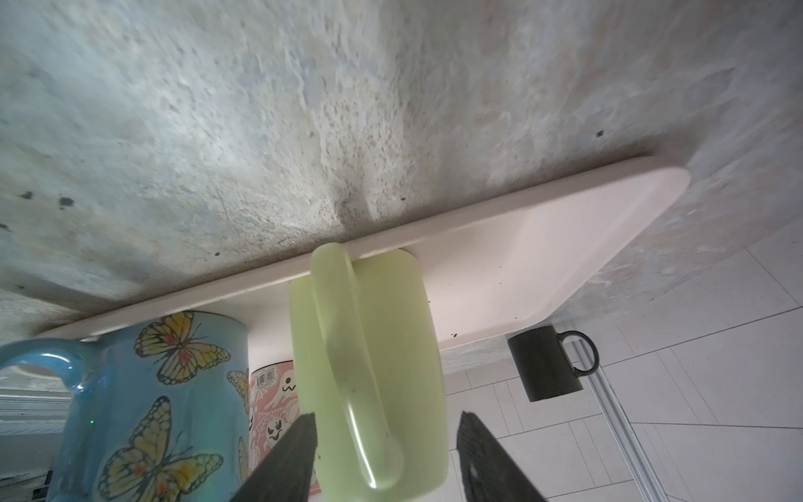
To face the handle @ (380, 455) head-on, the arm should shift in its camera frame down.
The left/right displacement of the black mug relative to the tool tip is 25.5 centimetres to the right.
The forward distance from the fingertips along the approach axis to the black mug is 25.8 centimetres.
